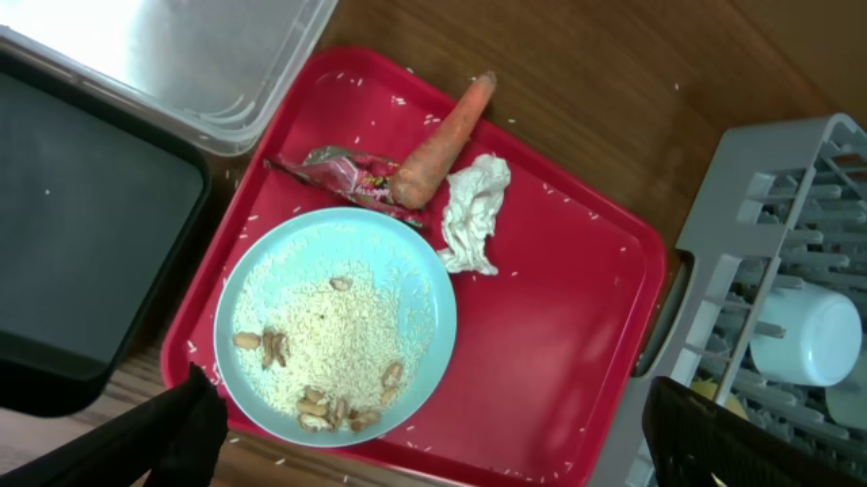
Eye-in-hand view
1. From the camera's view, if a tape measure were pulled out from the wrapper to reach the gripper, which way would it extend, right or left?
Right
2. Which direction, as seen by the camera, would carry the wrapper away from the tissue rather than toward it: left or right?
Left
